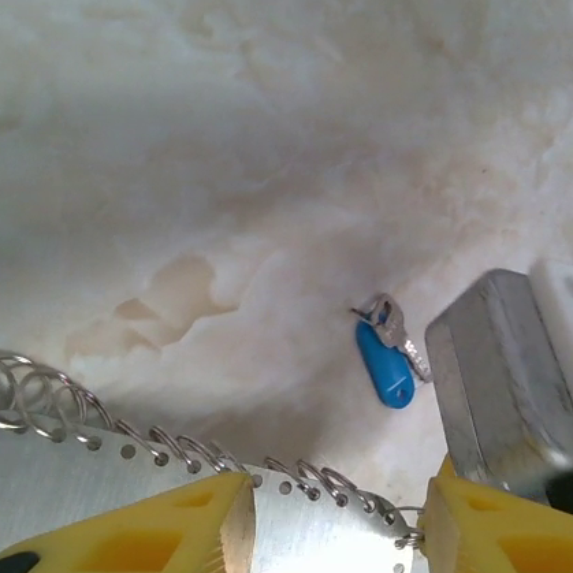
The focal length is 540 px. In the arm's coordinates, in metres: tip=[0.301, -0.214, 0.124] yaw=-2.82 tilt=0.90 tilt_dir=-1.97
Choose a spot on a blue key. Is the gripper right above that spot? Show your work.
Blue key: at (386, 369)
Spot straight below the gripper: (142, 456)
Error right in the image ≈ 0.115 m
Error up in the image ≈ 0.032 m
Image right, in the arm's axes = (cos(yaw), sin(yaw)) = (cos(-2.82), sin(-2.82)) = (-0.949, -0.316)
Image up, in the arm's axes = (-sin(yaw), cos(yaw)) = (0.316, -0.949)
Move = error right · image right + error up · image up = 0.115 · (-0.949, -0.316) + 0.032 · (0.316, -0.949) = (-0.099, -0.067) m
Target = tip + move = (0.301, -0.214) + (-0.099, -0.067) = (0.202, -0.281) m
Distance to move = √((-0.099)² + (-0.067)²) = 0.120 m
Lined up (within 0.02 m)? 0.120 ≥ 0.02, so no
